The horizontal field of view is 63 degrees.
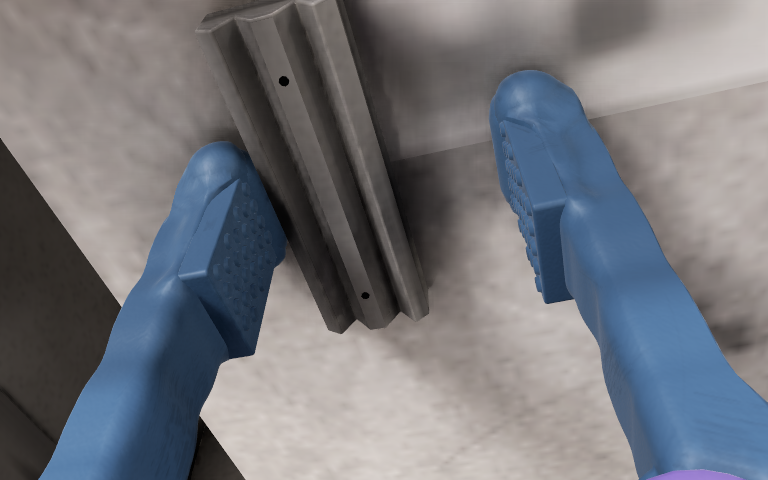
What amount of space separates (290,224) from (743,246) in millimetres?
108

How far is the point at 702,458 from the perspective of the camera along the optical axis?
61 millimetres

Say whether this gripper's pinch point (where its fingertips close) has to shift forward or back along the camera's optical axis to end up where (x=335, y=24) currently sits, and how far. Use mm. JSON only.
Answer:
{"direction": "back", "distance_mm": 25}

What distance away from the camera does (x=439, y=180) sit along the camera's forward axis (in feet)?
0.46

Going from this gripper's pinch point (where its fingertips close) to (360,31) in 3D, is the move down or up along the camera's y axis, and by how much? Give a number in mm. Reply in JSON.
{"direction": "up", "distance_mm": 25}

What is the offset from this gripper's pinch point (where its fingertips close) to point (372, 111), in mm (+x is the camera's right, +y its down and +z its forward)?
(-2, -11, -9)

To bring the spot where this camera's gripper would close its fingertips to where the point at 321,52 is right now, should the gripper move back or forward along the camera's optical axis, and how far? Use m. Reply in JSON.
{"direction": "back", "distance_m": 0.021}

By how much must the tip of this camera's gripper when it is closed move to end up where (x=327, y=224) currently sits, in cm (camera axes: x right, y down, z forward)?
(-1.2, 1.1, 0.1)

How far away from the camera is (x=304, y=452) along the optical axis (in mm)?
209

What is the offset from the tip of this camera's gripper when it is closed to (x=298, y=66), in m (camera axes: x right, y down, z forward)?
(-0.015, -0.017, -0.020)

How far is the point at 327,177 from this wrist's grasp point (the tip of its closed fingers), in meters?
0.01

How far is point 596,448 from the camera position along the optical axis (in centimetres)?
20.5

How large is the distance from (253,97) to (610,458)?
166 millimetres

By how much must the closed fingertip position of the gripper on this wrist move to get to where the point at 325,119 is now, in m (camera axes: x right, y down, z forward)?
(-0.011, -0.009, -0.012)

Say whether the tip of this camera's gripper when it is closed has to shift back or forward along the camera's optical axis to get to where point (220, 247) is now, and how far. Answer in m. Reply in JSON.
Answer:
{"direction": "back", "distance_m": 0.024}

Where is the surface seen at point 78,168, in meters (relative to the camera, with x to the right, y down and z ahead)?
(-0.068, -0.016, 0.141)

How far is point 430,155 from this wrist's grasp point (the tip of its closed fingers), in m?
0.01

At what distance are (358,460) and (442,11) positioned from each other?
0.15 meters

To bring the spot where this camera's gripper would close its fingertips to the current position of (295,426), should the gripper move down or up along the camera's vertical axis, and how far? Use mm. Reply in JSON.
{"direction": "down", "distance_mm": 74}

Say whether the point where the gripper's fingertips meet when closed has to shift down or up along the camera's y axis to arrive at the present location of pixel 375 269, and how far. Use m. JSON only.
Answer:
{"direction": "down", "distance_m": 0.021}
